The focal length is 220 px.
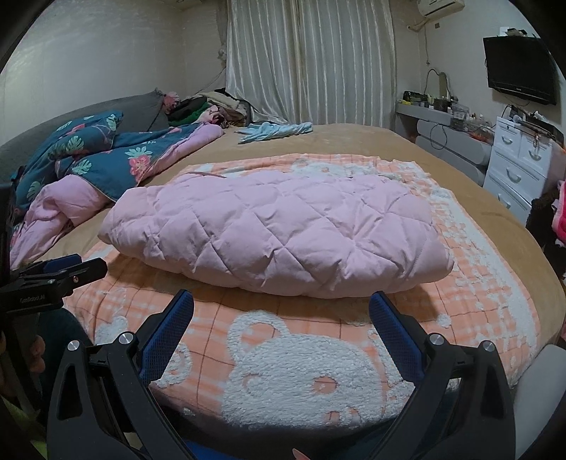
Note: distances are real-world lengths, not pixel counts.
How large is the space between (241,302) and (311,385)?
5.78 inches

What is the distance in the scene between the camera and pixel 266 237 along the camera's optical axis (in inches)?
10.46

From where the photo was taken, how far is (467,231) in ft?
1.176

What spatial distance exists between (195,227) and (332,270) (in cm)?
18.5

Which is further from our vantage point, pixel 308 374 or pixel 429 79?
pixel 429 79

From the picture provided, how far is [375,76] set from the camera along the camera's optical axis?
2.081 meters

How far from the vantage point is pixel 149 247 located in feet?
0.925

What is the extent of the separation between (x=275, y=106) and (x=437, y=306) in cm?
289.1

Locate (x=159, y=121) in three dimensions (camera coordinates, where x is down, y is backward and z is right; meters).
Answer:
(-1.126, -1.741, -1.239)

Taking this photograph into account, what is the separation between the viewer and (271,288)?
0.856ft

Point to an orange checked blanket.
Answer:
(495, 283)

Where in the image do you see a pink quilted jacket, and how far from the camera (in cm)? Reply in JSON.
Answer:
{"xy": [279, 230], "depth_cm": 27.1}

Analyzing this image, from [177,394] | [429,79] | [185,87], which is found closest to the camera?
[177,394]

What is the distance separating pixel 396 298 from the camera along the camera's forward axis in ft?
0.868

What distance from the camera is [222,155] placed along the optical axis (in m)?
1.019

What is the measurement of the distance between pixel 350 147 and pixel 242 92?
7.182 feet

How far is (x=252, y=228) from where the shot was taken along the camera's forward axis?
274 millimetres

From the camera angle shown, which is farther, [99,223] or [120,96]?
[120,96]

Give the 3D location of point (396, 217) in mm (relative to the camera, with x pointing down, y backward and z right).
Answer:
(-20, -262, 153)
